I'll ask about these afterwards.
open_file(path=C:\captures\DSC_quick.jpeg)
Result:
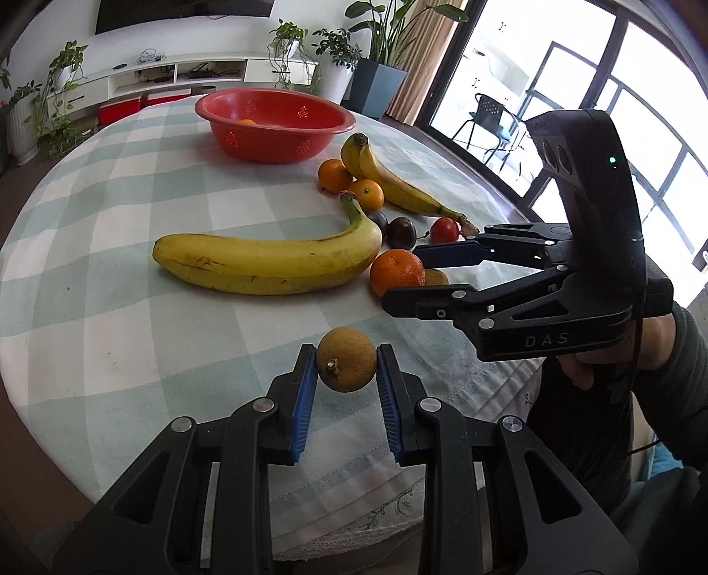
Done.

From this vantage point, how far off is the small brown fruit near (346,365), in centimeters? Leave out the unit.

11.3

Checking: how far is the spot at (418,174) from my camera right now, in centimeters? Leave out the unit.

36.7

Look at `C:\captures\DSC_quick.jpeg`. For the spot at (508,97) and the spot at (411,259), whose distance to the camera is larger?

spot at (508,97)

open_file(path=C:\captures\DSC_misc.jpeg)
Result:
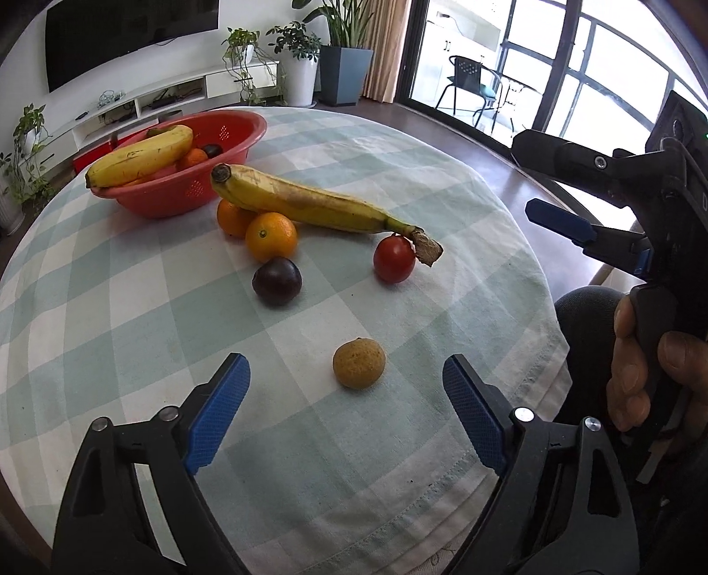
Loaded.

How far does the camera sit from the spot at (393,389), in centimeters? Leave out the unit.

14.2

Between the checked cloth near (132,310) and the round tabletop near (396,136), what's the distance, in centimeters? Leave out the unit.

40.6

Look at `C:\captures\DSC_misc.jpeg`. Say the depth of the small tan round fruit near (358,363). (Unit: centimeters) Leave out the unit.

13.4

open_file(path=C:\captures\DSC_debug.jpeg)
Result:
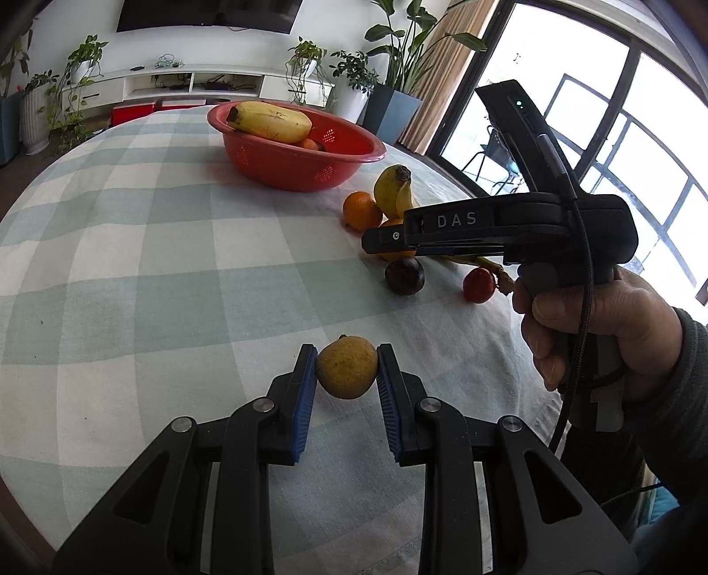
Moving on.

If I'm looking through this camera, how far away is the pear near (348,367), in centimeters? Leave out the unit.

10.7

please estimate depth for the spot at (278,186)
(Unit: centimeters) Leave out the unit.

24.2

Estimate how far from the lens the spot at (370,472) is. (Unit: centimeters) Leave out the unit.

10.7

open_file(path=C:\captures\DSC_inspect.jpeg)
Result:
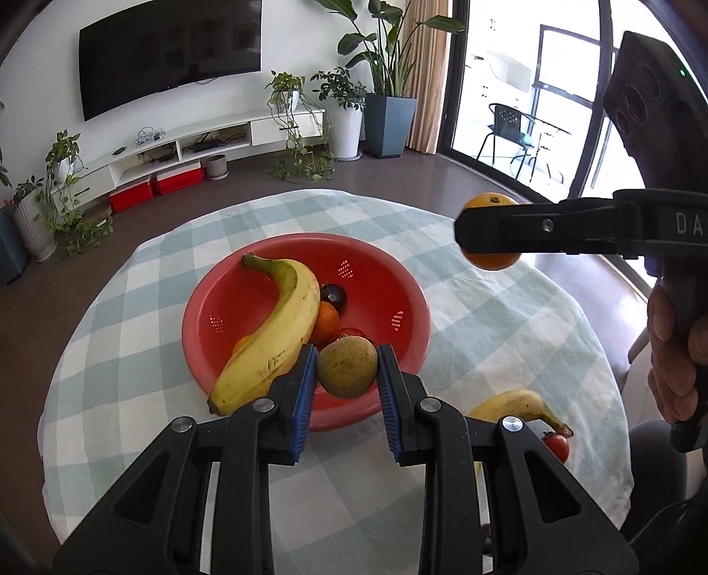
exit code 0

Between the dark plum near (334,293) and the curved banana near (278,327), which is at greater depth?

dark plum

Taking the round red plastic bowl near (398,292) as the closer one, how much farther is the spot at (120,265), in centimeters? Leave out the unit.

77.2

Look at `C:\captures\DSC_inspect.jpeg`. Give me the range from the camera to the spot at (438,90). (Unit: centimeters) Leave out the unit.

184.3

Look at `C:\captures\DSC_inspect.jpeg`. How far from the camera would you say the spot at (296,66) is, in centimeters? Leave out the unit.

152.7

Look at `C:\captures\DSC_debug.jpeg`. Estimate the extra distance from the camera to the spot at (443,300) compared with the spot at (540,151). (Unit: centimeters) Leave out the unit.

11.3

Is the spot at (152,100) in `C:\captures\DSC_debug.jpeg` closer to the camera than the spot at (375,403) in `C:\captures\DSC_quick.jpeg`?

No.

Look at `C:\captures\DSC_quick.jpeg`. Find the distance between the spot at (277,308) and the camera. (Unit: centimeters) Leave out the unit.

16.9

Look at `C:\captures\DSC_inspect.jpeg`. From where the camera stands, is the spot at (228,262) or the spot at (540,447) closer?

spot at (540,447)

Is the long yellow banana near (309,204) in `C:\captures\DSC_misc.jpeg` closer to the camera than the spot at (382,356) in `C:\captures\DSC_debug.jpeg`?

No.

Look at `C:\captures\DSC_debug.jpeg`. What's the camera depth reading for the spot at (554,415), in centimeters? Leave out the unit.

15.5

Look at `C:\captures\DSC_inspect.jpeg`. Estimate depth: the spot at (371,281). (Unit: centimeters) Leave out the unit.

26.3

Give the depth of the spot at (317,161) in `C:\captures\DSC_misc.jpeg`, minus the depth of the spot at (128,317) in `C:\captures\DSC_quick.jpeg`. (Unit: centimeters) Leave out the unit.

16.4

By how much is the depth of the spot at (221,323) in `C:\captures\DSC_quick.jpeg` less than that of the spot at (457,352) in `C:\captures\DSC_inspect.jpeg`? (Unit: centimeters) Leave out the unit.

9.1

